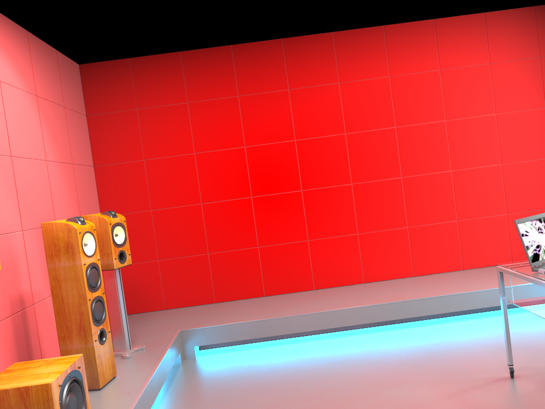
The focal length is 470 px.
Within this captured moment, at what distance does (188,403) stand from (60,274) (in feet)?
3.81

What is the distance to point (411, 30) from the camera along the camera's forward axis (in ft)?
15.2

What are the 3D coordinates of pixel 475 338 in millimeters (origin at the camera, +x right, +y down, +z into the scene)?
(1521, 1007, 3536)

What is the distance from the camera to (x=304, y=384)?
10.3 ft

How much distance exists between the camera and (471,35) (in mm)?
4638

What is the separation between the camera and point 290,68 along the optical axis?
462cm

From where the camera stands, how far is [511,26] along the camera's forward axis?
4640mm

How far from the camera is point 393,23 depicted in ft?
15.2

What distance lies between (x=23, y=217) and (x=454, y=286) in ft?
11.4

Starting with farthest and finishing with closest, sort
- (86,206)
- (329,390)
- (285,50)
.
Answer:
(285,50) → (86,206) → (329,390)

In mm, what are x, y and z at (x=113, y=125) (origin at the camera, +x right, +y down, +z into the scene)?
(-1561, -769, 4621)

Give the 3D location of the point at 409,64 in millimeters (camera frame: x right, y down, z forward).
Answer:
(1342, -1373, 4638)

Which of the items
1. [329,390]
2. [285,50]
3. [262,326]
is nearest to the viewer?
[329,390]

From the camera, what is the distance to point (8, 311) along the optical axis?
2.87m

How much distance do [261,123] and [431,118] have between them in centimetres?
169

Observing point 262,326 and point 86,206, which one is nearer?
point 262,326

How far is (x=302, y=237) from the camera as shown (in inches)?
185

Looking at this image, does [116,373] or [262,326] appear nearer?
[116,373]

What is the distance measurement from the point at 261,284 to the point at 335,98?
1975 millimetres

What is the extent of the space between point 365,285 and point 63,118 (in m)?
3.16

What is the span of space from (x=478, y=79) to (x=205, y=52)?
270 centimetres

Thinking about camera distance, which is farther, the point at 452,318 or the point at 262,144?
the point at 262,144

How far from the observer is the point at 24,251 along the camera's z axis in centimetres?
315
